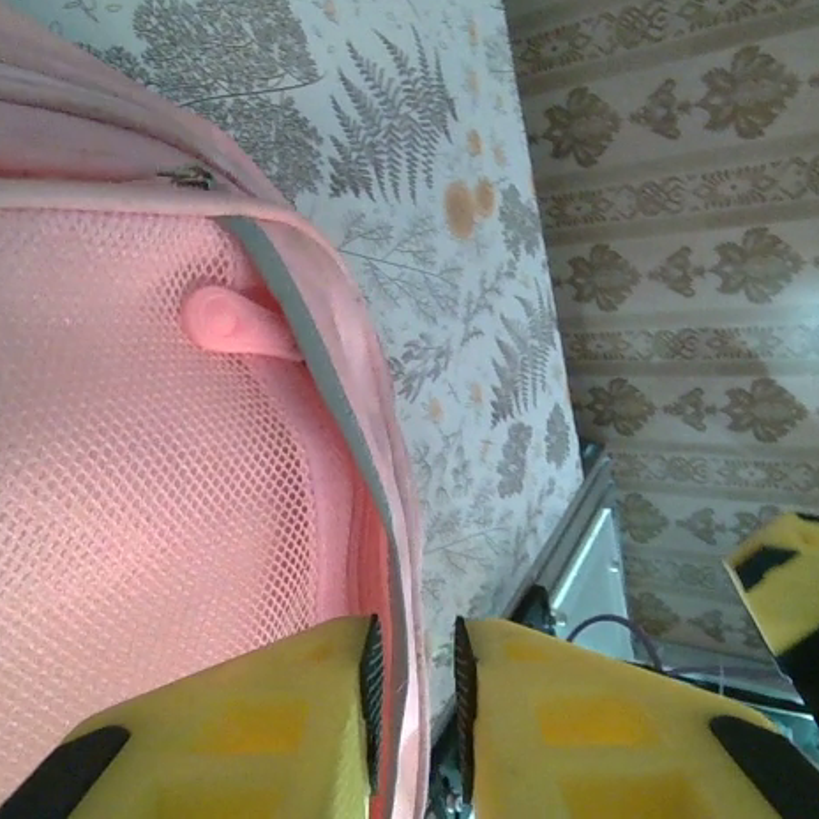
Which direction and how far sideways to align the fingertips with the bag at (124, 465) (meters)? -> 0.058 meters to the left or so.
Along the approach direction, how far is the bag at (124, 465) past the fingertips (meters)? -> Something like 0.047 meters.
